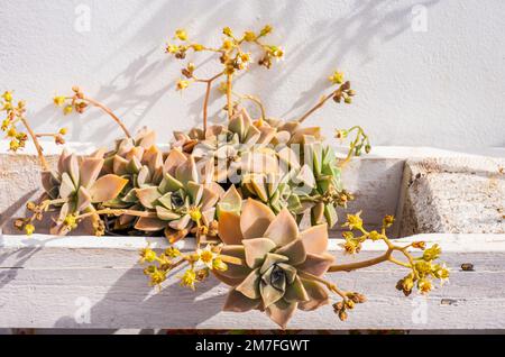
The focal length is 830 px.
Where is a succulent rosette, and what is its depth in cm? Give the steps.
Location: (273, 262)
Opposite edges: (233, 212), (310, 309)
Apparent size = sqrt((310 - 233)^2 + (309 - 212)^2) = 124 px
True size: about 9.9 cm
Distance from the camera = focal length * true size / apparent size = 830 * 9.9 / 124 = 66.3 cm
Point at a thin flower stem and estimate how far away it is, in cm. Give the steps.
Location: (118, 213)
Opposite edges: (76, 217), (155, 213)
Apparent size = sqrt((155 - 76)^2 + (217 - 213)^2) = 79 px
True size: about 6.7 cm
Distance from the camera = focal length * true size / apparent size = 830 * 6.7 / 79 = 70.4 cm
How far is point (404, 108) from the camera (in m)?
0.867
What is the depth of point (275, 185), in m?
0.719
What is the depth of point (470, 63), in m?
0.847
